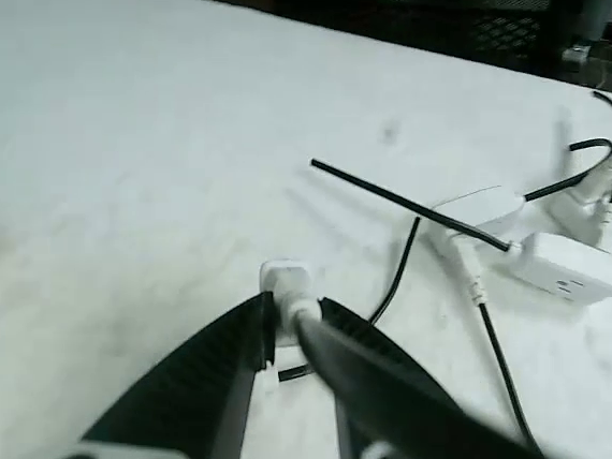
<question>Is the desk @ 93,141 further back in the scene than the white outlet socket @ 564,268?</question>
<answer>Yep.</answer>
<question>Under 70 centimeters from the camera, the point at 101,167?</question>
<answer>Yep.</answer>
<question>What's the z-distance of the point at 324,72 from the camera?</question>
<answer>40.6 centimeters.</answer>
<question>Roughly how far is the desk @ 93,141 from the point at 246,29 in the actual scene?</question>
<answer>18.2 centimeters.</answer>
